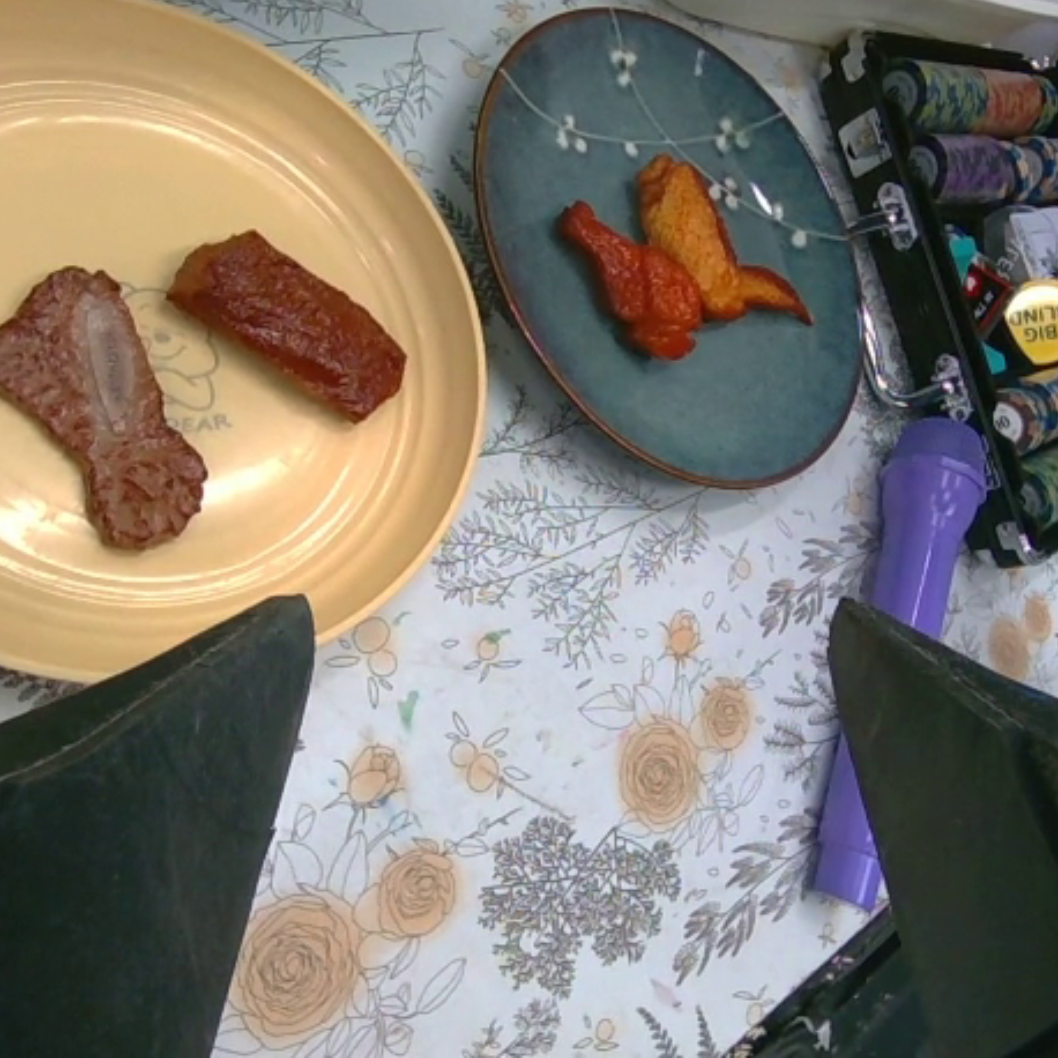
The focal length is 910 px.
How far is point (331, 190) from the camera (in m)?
0.303
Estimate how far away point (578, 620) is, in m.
0.341
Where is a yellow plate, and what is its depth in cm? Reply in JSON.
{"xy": [51, 123], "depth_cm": 26.0}
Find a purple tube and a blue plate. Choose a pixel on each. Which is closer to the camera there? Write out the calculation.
Purple tube: at (934, 486), depth ≈ 42.8 cm
Blue plate: at (601, 93), depth ≈ 38.3 cm
Comparison: 38.3 < 42.8
Closer to the camera: blue plate
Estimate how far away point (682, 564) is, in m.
0.377
